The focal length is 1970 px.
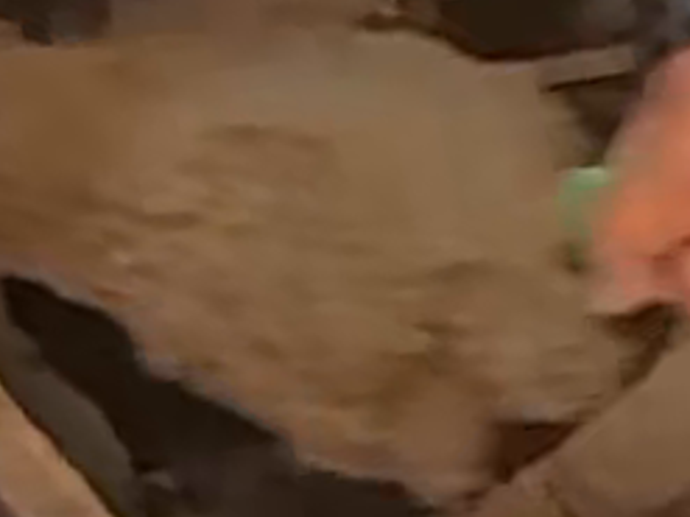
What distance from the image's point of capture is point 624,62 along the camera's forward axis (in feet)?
9.208

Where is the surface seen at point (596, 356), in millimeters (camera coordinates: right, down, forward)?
(71, 28, 554)

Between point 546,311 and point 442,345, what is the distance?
1.20 inches

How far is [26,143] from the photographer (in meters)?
0.599

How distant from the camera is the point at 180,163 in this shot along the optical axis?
1.862 feet

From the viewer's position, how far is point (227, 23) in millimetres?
2530

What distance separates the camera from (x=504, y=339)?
1.812ft

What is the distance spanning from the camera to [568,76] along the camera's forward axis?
2.773 m

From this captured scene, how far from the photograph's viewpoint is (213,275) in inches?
22.16

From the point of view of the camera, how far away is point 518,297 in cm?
55.0

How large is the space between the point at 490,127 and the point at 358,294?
0.209ft

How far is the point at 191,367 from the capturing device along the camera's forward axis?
57.6 centimetres

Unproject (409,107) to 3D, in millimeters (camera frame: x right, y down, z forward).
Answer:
(19, -44, 571)

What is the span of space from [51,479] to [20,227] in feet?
0.778

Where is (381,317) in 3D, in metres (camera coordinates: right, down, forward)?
(0.010, 0.017, 0.554)
